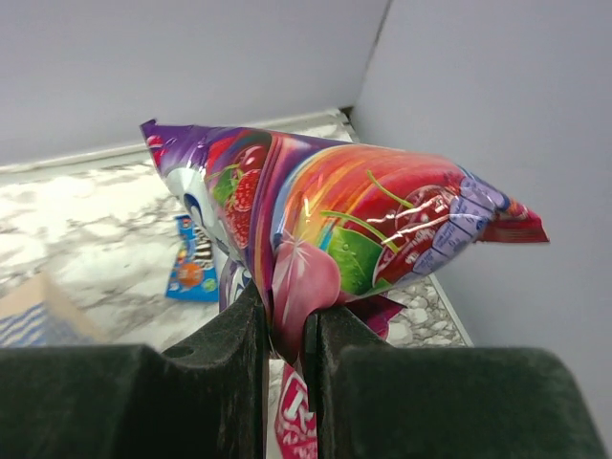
Q: the purple packet at (335,210) or the point at (405,108) nearer to camera
A: purple packet at (335,210)
Q: the point at (111,373) or the point at (496,180) nearer to camera
A: point at (111,373)
Q: the point at (306,121) or the point at (455,264) nearer to camera
A: point at (455,264)
Q: How distant is the purple packet at (335,210) from the point at (496,180), in cm?
A: 42.7
